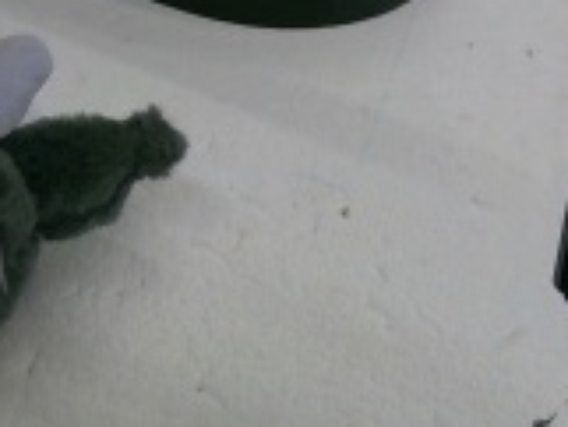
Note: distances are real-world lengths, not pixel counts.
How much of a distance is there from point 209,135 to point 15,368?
0.085m

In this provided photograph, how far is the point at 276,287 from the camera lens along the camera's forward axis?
190 millimetres

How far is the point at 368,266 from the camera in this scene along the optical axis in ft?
0.651

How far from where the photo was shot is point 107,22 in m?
0.238

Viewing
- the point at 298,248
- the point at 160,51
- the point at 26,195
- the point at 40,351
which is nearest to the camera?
the point at 26,195

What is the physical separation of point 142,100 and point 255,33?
4.8cm

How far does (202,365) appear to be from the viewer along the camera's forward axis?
0.173 metres

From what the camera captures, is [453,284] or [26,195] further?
[453,284]

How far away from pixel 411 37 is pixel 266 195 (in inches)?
3.45

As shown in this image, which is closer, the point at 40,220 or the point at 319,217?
the point at 40,220

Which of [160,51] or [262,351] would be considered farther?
[160,51]

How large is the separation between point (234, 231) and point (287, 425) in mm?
53

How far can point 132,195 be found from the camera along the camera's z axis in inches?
7.83

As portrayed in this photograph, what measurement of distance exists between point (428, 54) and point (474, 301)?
0.305ft

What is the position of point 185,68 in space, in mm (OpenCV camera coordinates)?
(-30, -44, 231)

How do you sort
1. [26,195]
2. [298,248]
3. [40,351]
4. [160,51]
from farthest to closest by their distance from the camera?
[160,51] > [298,248] > [40,351] > [26,195]

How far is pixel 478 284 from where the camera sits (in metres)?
0.201

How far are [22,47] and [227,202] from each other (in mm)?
70

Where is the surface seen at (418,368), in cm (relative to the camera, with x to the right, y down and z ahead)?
(3.1, 3.6, 18.3)

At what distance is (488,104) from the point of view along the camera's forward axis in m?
0.244

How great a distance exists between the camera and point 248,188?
0.680ft

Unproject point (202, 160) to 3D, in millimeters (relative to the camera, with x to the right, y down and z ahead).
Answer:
(-23, -15, 210)

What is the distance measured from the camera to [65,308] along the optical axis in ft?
0.577
